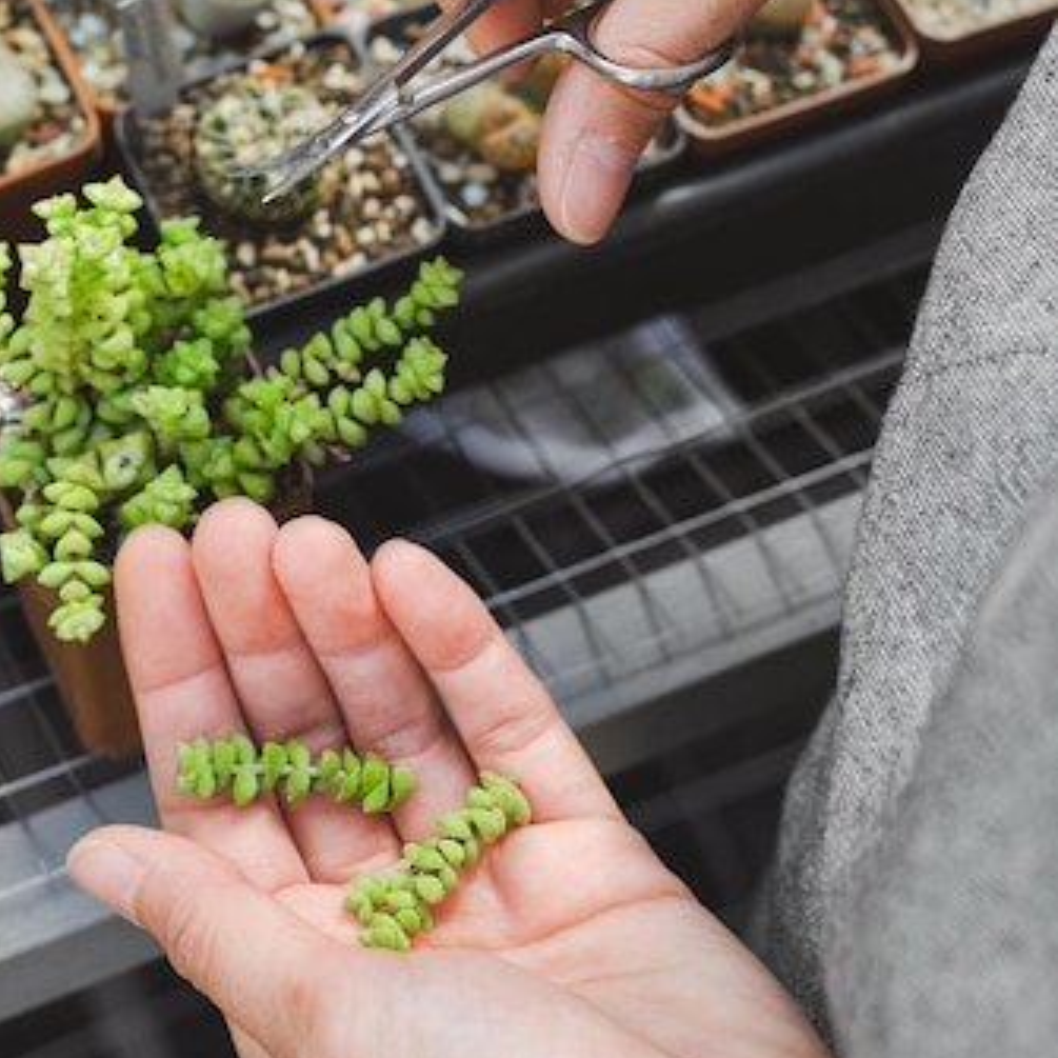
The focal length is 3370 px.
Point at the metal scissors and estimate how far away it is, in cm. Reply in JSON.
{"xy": [459, 77], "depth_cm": 60.0}
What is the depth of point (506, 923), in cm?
56.6
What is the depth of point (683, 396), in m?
0.717
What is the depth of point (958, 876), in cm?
46.0
